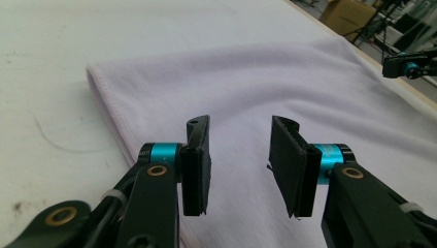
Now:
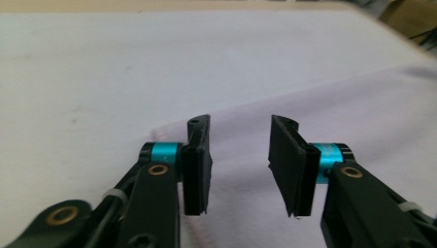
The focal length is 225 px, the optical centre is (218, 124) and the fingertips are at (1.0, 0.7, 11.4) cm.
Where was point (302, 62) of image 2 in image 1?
[228, 32]
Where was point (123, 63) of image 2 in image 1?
[58, 22]
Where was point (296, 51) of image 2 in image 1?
[224, 24]
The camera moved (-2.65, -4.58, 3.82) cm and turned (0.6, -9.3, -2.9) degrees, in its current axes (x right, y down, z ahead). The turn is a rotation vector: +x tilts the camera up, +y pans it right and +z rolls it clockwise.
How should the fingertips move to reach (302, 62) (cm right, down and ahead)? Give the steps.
Match in image 1: (228, 32)
Lens distortion: small
Without the rotation = (228, 32) rotated by (-0.6, 9.3, 2.9) degrees = (270, 34)
Shift in x = 270 − 302 = -32 px
Pixels from centre = 270 − 218 = 52 px
Depth = (focal length × move right − pixels from centre × move ahead) / shift = (225 × (-2.65) − 52 × 3.82) / (-32) = (-596.25 − 198.64) / (-32) = -794.89 / (-32) = 24.8 cm
Right of the camera = (x − centre x) × depth / focal length = (302 − 218) × 24.8 / 225 = 9.3 cm
Down from the camera = (y − centre y) × depth / focal length = (62 − 124) × 24.8 / 225 = -6.8 cm
From the fingertips = (right, down, depth) − fingertips = (9.3, -6.8, 24.8) − (1.0, 0.7, 11.4) = (8.3, -7.5, 13.4) cm
Between the fingers? no
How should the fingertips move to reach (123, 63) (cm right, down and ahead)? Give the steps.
Match in image 1: (58, 22)
Lens distortion: small
Without the rotation = (58, 22) rotated by (-0.6, 9.3, 2.9) degrees = (113, 28)
Shift in y = 28 − 63 = -35 px
Pixels from centre = 28 − 124 = -96 px
Depth = (focal length × move down − pixels from centre × move ahead) / shift = (225 × (-4.58) − (-96) × 3.82) / (-35) = (-1030.5 − (-366.72)) / (-35) = -663.78 / (-35) = 19.0 cm
Right of the camera = (x − centre x) × depth / focal length = (123 − 218) × 19.0 / 225 = -8.0 cm
Down from the camera = (y − centre y) × depth / focal length = (63 − 124) × 19.0 / 225 = -5.2 cm
From the fingertips = (right, down, depth) − fingertips = (-8.0, -5.2, 19.0) − (1.0, 0.7, 11.4) = (-9.0, -5.9, 7.6) cm
Between the fingers? no
